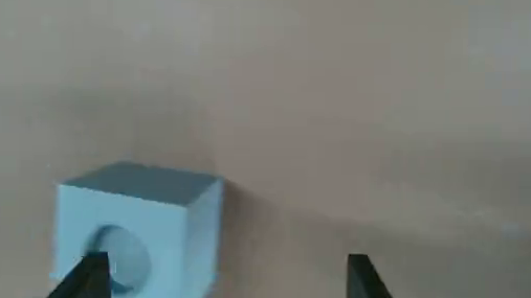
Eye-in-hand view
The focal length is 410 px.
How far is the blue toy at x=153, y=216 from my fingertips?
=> About 10.9 centimetres from the blue toy at x=153, y=216.
